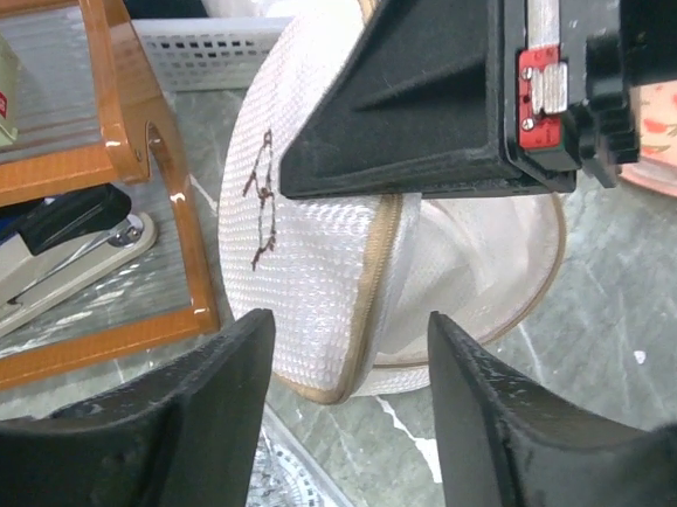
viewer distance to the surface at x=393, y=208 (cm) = 14
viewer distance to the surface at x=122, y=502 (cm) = 6
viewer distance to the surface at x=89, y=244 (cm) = 36
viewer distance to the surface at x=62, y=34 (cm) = 29
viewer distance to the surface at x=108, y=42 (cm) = 26
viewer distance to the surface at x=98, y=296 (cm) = 38
